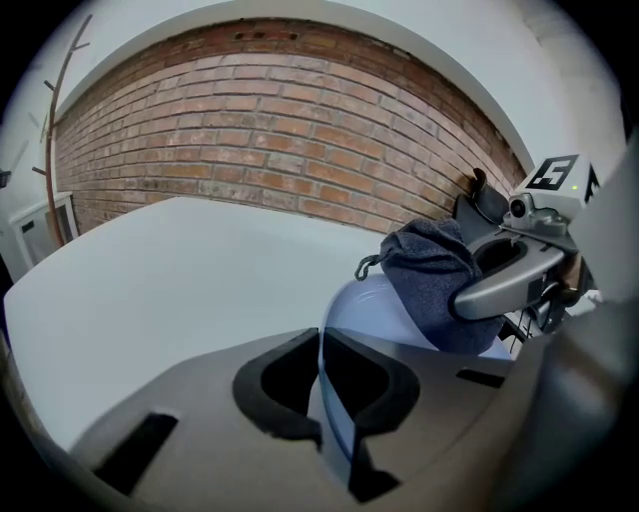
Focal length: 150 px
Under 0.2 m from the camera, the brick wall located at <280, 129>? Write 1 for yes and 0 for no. 0
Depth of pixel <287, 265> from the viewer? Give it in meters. 0.247 m.
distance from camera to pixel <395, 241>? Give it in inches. 4.4 in.
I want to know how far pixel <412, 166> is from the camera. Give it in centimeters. 44.5 cm.
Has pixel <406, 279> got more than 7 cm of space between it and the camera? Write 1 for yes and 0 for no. 1
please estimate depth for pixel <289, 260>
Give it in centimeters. 26.2 cm.
